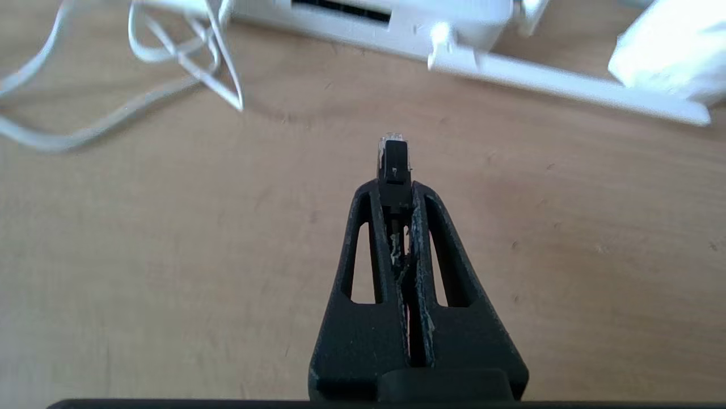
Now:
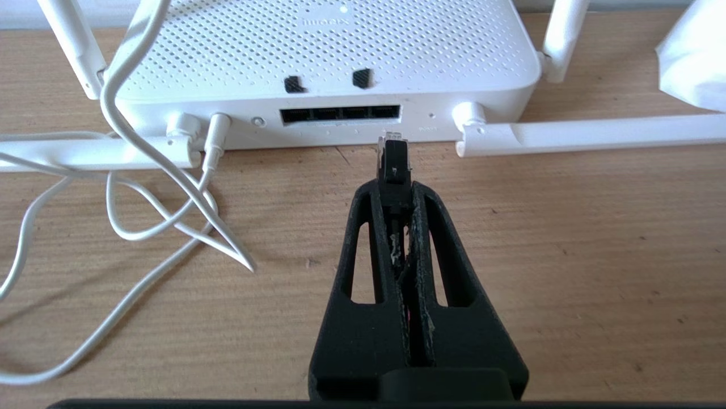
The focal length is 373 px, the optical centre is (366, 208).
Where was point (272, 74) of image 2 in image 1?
out of view
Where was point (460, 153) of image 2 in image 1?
[429, 67]
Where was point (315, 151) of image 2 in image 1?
[311, 38]
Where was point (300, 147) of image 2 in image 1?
[298, 32]
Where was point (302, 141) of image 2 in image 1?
[302, 23]
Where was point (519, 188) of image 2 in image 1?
[469, 110]
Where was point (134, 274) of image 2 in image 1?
[140, 90]
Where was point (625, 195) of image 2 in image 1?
[548, 136]
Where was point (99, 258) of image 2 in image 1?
[111, 71]
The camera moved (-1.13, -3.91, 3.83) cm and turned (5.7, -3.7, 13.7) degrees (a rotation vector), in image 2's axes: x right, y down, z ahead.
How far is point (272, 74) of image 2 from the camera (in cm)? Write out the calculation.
Same point in image 1: out of view, so can't triangulate
Estimated depth ~ 15.9 cm
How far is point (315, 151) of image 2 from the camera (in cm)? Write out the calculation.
Same point in image 1: (311, 38)
Lens distortion: small
With the camera's turn undone = (311, 38) rotated by (-5.7, 3.7, -13.7) degrees = (304, 96)
Shift in y = 96 - 151 = -55 px
Pixels from centre = 96 - 208 = -112 px
Depth = (focal length * move down - pixels from centre * move ahead) / shift = (373 * (-3.91) - (-112) * 3.83) / (-55) = (-1458.43 - (-428.96)) / (-55) = -1029.47 / (-55) = 18.7 cm
